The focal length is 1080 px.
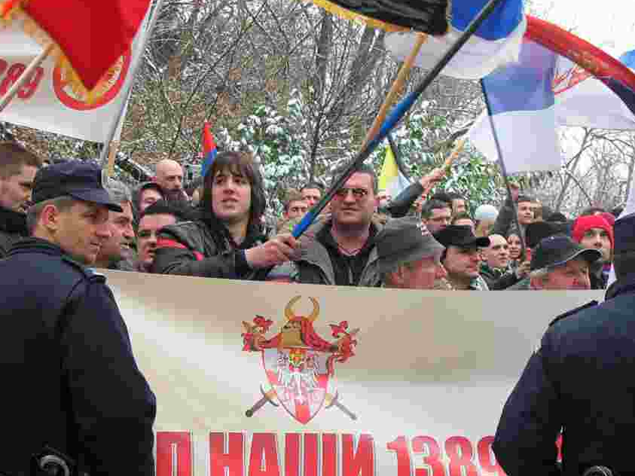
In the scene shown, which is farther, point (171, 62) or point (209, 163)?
point (171, 62)

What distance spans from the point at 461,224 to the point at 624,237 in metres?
4.13

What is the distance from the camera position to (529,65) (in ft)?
26.6

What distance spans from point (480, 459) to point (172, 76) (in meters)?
11.1

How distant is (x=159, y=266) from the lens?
510 centimetres

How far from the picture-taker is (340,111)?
15884mm

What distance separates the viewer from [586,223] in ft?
24.4

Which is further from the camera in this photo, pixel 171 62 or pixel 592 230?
pixel 171 62

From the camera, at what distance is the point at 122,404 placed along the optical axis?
3.51 metres

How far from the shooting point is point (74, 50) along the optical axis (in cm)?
526

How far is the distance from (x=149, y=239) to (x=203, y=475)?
6.71 ft

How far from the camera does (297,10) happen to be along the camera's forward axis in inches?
687

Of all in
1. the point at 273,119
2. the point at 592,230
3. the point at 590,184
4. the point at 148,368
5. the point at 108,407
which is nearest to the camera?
the point at 108,407

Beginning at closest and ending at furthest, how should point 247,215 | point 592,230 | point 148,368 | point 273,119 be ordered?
point 148,368, point 247,215, point 592,230, point 273,119

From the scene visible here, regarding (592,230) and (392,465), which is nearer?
(392,465)

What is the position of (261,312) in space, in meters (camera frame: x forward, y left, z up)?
(4.76, 0.25, -0.33)

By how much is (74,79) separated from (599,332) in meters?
2.90

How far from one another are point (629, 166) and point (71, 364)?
31497 mm

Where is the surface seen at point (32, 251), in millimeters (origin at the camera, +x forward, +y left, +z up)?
(3730, 982, -45)

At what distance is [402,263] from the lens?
5.32 m

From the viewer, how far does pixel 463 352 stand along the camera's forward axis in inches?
196

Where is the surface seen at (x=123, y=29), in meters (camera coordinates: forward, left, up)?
(5.45, 0.97, 1.04)

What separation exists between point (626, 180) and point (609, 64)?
105 ft
